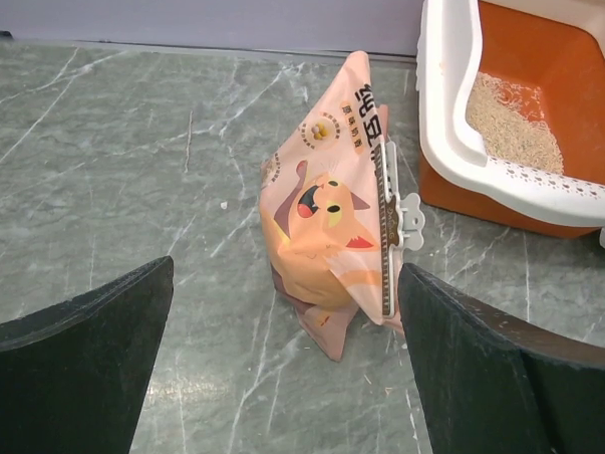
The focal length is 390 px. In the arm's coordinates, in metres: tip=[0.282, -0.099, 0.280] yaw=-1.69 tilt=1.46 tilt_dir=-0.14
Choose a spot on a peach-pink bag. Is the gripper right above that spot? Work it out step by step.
Peach-pink bag: pixel (334, 214)
Spot straight below the gripper: (243, 391)
Gap right in the picture ≈ 0.066 m
Gap up in the picture ≈ 0.141 m
Picture right, in the arm's axes = (cos(yaw), sin(yaw)) = (cos(-1.69), sin(-1.69)) = (-0.119, -0.993)
Picture up, in the arm's axes = (-sin(yaw), cos(yaw)) = (0.993, -0.119)
Move = gap right × picture right + gap up × picture up = 0.066 × (-0.119, -0.993) + 0.141 × (0.993, -0.119) = (0.132, -0.082) m
New position = tip + move = (0.282, -0.099) + (0.132, -0.082) = (0.414, -0.181) m
Distance to move = √(0.132² + (-0.082)²) = 0.155 m
Lined up (within 0.02 m)? 0.155 ≥ 0.02, so no
